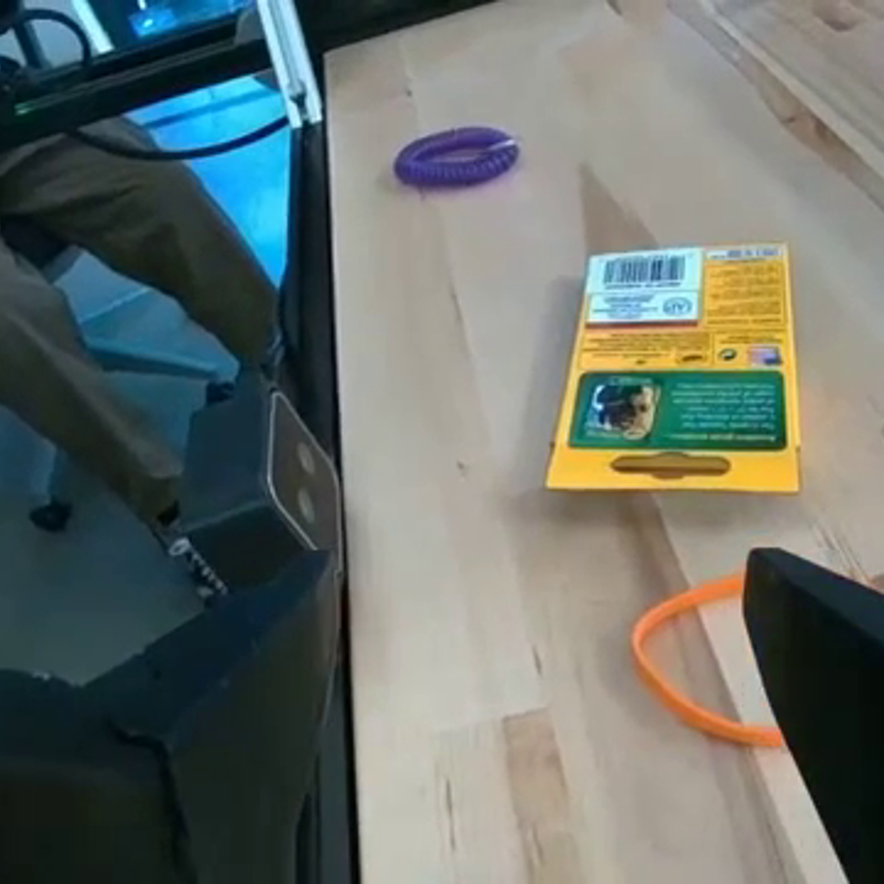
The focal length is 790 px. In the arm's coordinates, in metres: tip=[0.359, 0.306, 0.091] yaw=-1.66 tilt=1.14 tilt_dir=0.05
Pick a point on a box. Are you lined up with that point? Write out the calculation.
Box: at (681, 381)
Spot straight below the gripper: (658, 809)
Error right in the image ≈ 0.027 m
Error up in the image ≈ 0.124 m
Image right, in the arm's axes = (cos(yaw), sin(yaw)) = (cos(-1.66), sin(-1.66)) = (-0.089, -0.996)
Image up, in the arm's axes = (-sin(yaw), cos(yaw)) = (0.996, -0.089)
Move = error right · image right + error up · image up = 0.027 · (-0.089, -0.996) + 0.124 · (0.996, -0.089) = (0.121, -0.038) m
Target = tip + move = (0.359, 0.306) + (0.121, -0.038) = (0.480, 0.268) m
Distance to move = √(0.121² + (-0.038)²) = 0.127 m
Lined up (within 0.02 m)? 0.127 ≥ 0.02, so no
